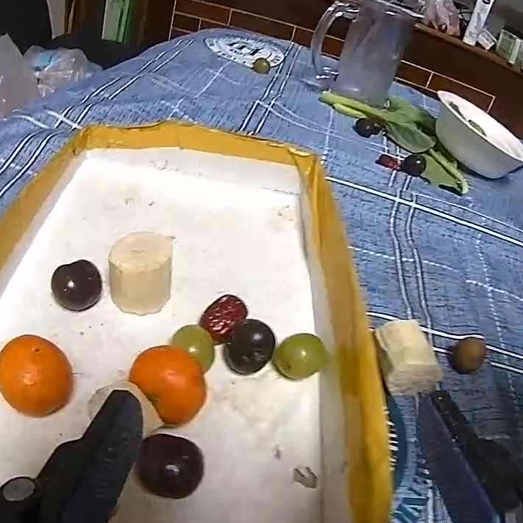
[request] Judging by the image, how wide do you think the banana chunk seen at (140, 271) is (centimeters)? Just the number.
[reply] 3
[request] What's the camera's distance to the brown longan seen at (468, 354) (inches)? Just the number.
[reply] 10
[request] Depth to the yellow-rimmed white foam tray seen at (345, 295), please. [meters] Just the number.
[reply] 0.23
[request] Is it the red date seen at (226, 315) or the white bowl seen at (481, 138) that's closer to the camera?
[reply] red date
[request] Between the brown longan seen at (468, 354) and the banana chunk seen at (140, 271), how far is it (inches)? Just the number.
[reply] 8
